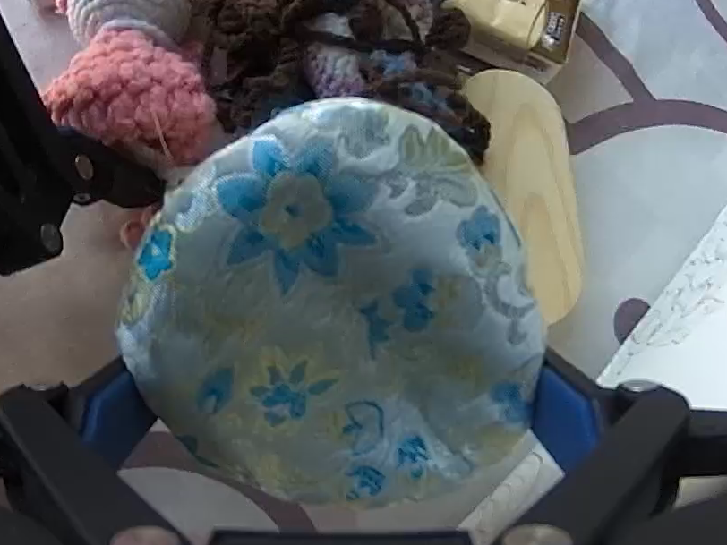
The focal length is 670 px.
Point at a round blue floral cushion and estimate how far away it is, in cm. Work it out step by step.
Pixel: (333, 311)
Opposite edges: (165, 424), (512, 225)
Size in the image = √((512 - 165)² + (424 - 225)²) = 400 px
Real size ≈ 7.2 cm
Depth = focal length · real size / size in the image = 670 · 7.2 / 400 = 12.1 cm
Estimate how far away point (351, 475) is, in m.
0.119
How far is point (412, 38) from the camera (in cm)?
20.5
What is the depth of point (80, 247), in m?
0.218
